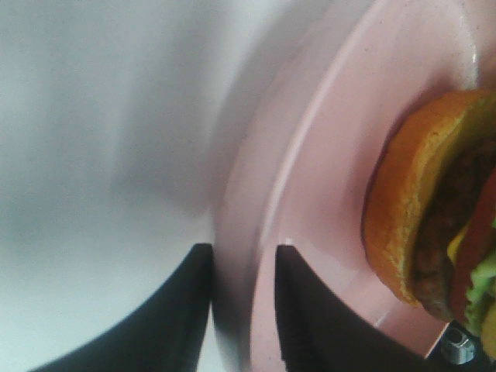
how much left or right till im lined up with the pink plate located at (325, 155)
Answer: Right: 3.0 cm
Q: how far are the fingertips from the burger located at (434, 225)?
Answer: Approximately 7.5 cm
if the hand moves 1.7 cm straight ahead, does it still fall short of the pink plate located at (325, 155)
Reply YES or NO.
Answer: YES
